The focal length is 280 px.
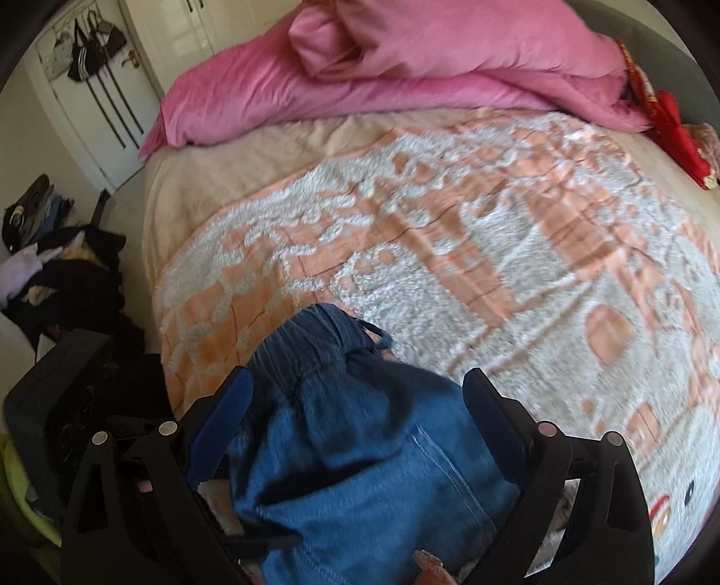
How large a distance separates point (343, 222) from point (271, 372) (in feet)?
0.519

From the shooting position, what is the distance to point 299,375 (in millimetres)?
116

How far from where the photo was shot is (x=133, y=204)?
58.34 inches

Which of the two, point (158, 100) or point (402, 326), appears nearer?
point (402, 326)

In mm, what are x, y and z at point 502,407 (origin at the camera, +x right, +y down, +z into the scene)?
(49, 38, 79)

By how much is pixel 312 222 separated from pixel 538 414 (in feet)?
0.786

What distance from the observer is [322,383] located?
11.1 centimetres

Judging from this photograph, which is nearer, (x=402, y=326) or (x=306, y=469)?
(x=306, y=469)

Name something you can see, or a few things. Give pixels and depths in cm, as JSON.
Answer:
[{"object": "pink velvet quilt", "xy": [360, 86], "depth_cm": 32.2}, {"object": "blanket", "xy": [473, 234], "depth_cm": 21.1}]

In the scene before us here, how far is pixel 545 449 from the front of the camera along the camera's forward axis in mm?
55

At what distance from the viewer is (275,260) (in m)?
0.217

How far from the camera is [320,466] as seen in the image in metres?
0.107

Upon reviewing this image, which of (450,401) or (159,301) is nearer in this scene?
(450,401)

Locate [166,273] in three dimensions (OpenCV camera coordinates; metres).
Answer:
(-0.206, -0.024, 0.247)

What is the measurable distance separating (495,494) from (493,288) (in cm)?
14.1

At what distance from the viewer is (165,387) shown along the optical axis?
196 mm

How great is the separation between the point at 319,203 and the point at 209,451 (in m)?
0.238

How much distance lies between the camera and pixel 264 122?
1.221 ft
